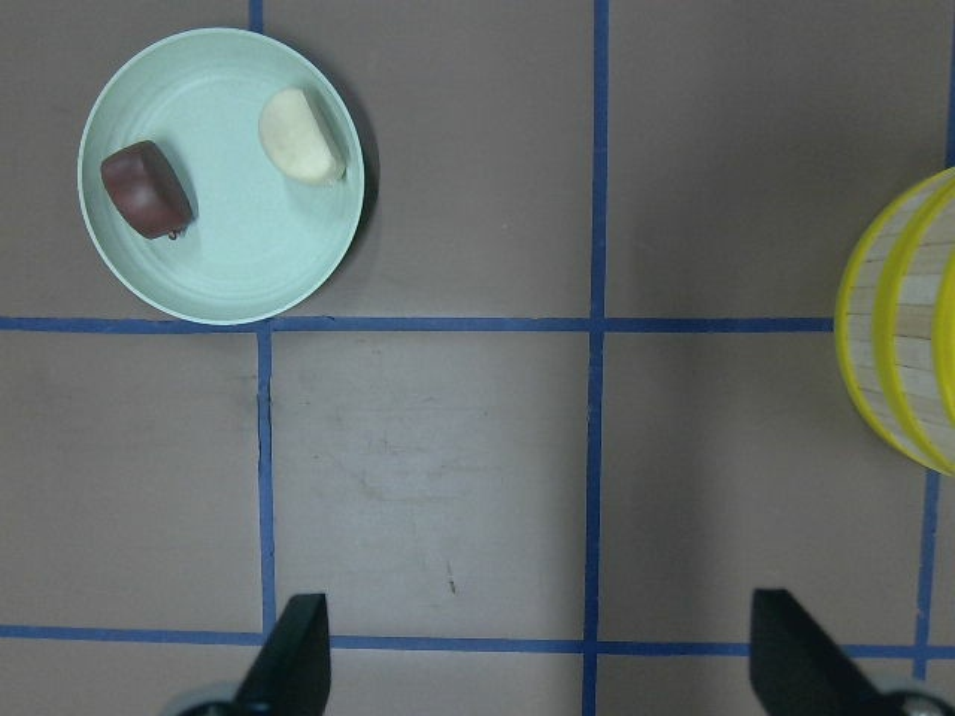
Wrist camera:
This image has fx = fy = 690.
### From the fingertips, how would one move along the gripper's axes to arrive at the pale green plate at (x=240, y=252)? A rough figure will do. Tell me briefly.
0.19 metres left, 0.10 metres up and 0.35 metres forward.

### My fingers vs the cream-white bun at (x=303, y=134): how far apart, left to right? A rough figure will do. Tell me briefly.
Approximately 0.13 metres left.

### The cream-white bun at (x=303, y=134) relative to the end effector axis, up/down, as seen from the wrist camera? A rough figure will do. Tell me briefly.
0.17 metres up relative to the gripper axis.

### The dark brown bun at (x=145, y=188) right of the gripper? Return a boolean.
False

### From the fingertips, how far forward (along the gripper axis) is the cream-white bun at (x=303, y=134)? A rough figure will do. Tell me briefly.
About 0.31 metres, forward only.

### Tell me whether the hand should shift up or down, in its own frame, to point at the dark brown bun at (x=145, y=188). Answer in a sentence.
The gripper should go up.

